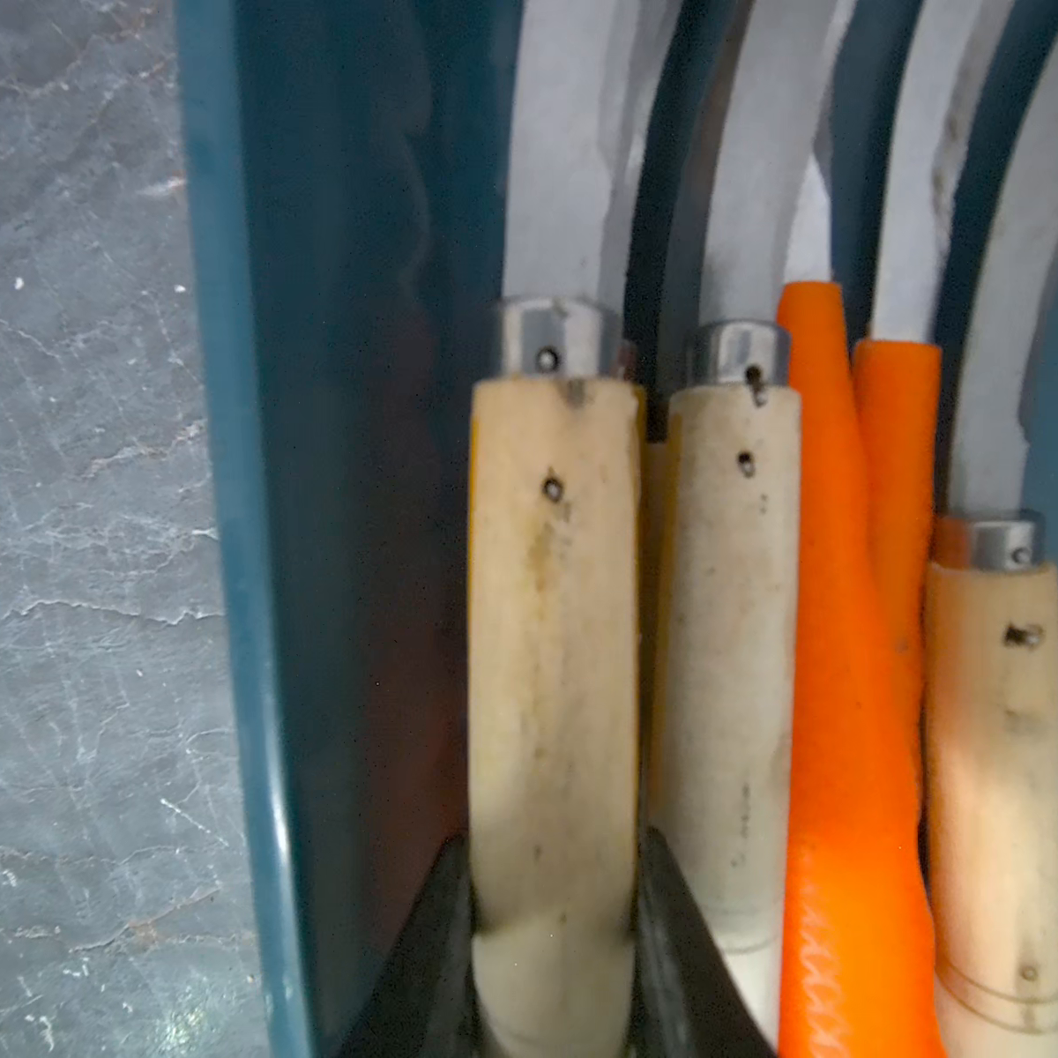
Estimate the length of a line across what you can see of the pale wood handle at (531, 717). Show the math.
True size ≈ 2.1 cm
Endpoints: (468, 717), (636, 718)
Apparent size = √((636 − 468)² + (718 − 717)²) = 168 px
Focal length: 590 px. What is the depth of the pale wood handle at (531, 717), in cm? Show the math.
Depth = focal length × true size ÷ apparent size = 590 × 2.1 ÷ 168 = 7.4 cm
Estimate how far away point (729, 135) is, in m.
0.096
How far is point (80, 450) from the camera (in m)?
0.159
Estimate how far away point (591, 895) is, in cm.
7.4
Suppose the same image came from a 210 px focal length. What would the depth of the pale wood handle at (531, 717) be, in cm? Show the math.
Depth = focal length × true size ÷ apparent size = 210 × 2.1 ÷ 168 = 2.6 cm
